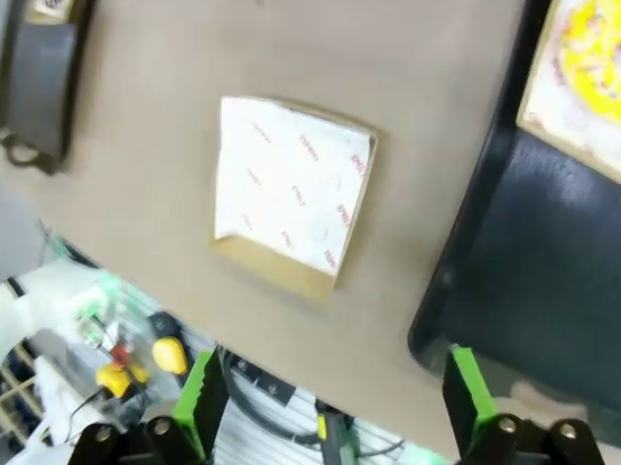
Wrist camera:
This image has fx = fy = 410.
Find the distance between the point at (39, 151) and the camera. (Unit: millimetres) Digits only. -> 515
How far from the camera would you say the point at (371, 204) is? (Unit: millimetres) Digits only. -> 322
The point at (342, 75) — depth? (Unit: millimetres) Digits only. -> 305
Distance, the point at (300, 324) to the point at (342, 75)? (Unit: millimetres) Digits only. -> 226
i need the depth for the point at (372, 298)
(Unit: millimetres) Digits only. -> 341
